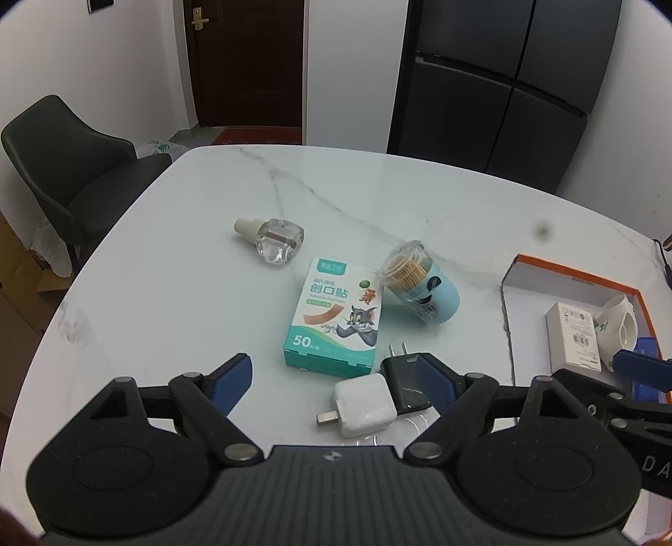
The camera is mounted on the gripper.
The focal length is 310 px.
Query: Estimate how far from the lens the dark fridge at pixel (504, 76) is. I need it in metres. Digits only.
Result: 0.851
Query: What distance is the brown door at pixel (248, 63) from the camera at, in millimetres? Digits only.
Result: 1591
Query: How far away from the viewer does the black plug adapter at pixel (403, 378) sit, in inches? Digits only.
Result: 9.0
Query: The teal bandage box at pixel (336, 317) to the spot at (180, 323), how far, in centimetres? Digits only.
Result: 14.6
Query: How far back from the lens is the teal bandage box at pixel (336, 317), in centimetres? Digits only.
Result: 24.8
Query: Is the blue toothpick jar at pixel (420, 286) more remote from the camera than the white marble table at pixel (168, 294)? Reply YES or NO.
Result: NO
